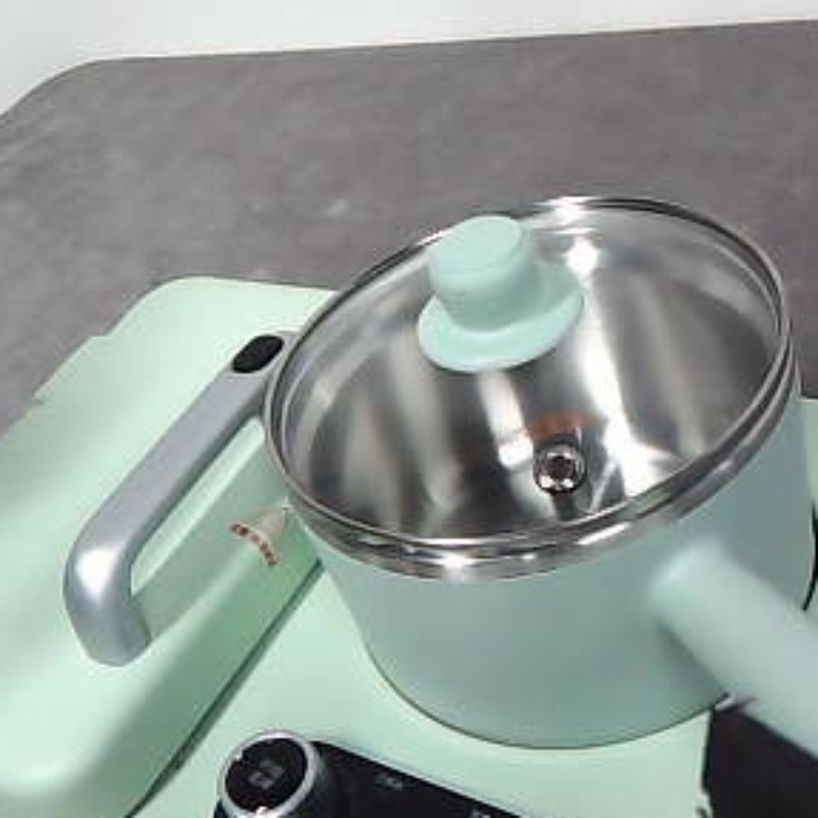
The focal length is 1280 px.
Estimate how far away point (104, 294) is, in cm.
80.4
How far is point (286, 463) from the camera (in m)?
0.391
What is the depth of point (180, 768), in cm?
43.0
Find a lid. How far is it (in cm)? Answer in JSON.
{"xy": [562, 366], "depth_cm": 38.2}
